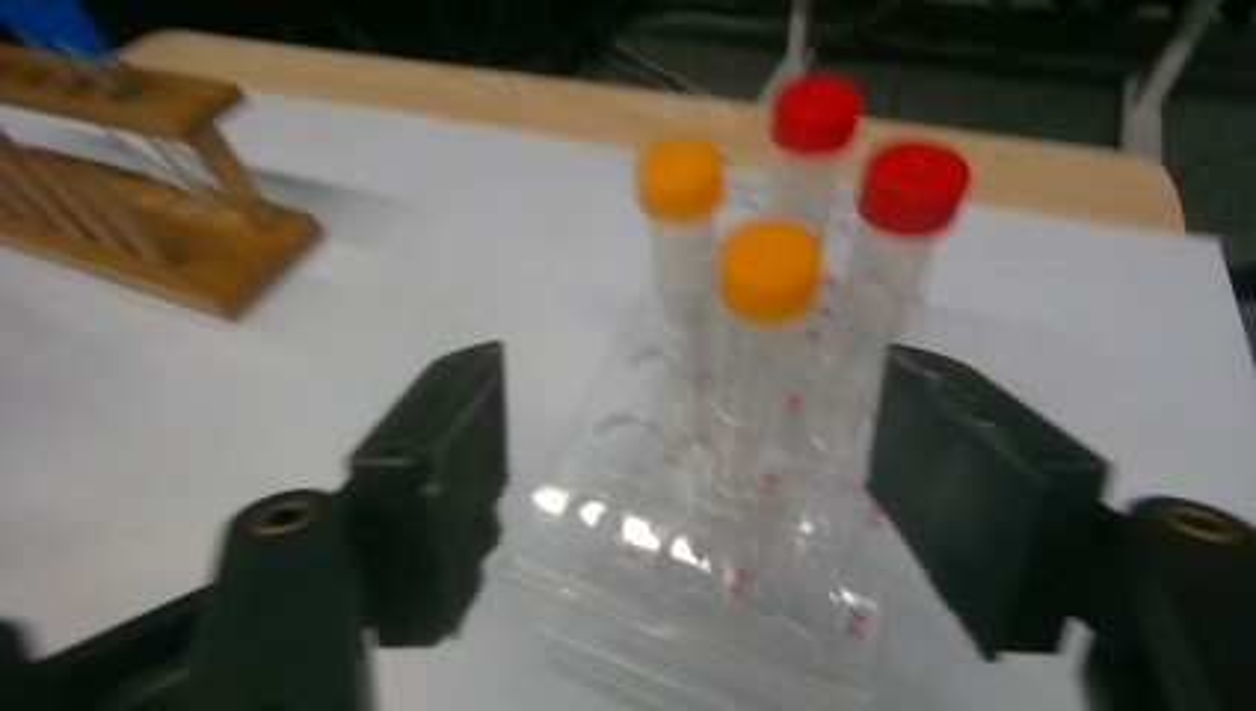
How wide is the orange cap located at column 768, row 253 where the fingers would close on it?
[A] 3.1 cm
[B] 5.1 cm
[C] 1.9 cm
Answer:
[C]
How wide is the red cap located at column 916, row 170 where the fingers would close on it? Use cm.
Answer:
1.8 cm
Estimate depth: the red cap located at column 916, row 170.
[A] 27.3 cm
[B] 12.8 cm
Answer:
[B]
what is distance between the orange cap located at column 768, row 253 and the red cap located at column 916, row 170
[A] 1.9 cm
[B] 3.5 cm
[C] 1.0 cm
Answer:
[B]
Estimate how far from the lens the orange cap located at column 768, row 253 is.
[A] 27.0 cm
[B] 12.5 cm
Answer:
[B]
